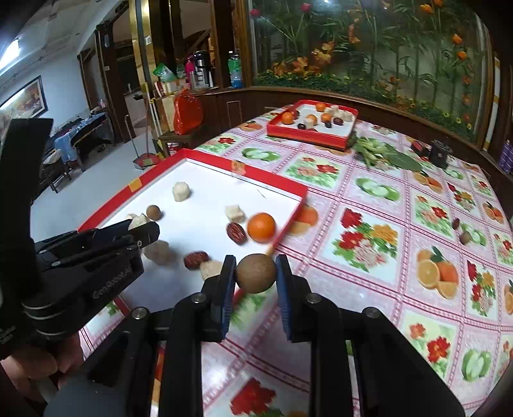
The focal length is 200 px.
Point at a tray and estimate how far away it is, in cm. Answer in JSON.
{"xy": [335, 136], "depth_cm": 37.3}
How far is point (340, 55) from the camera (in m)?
0.855
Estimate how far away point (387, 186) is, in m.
0.296
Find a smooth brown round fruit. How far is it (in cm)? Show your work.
Position in the image: (255, 268)
Edge pixels: (256, 253), (256, 293)
Span in pixels = 293 − 253 = 40 px
Actual span ≈ 2.2 cm
Depth = focal length × actual span / span in pixels = 200 × 2.2 / 40 = 11.0 cm
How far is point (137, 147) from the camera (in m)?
2.586
